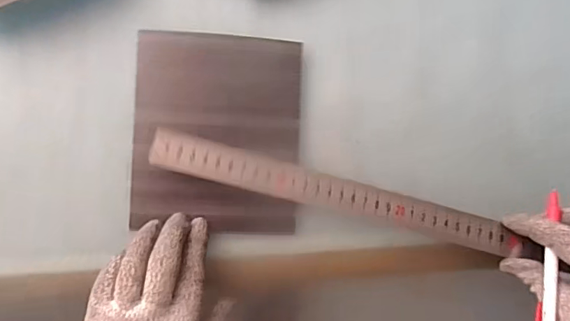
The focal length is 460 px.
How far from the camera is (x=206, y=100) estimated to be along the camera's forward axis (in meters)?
0.37

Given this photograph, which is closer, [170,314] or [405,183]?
[170,314]

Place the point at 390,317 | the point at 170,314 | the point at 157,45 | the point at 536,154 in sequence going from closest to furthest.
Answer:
the point at 170,314 < the point at 157,45 < the point at 536,154 < the point at 390,317

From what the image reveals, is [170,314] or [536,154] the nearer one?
[170,314]

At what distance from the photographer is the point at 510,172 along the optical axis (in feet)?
1.30

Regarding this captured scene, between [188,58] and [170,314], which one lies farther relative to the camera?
[188,58]

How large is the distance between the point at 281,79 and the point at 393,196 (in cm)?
13.0

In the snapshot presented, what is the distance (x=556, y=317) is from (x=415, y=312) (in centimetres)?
76.2

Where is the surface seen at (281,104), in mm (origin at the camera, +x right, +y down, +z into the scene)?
(-4, -46, 377)

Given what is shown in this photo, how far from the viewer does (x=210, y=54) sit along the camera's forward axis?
365 millimetres

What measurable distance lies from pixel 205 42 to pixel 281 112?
8.3 cm

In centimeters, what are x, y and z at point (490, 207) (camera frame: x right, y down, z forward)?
(16.8, 3.8, 38.7)

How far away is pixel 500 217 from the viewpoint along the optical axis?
38.6 cm

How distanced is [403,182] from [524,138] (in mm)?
115

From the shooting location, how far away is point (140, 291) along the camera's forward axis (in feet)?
1.05

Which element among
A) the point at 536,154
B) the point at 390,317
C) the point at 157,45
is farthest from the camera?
the point at 390,317

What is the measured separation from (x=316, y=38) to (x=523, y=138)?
19.6 cm

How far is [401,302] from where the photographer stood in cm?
108.6

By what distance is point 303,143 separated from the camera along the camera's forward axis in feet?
1.24

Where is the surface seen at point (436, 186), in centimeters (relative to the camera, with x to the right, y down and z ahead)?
(12.3, 2.1, 38.5)

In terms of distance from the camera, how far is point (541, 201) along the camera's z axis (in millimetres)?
387

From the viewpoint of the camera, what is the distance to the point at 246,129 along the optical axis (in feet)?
1.22

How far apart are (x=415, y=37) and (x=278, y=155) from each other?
158 millimetres
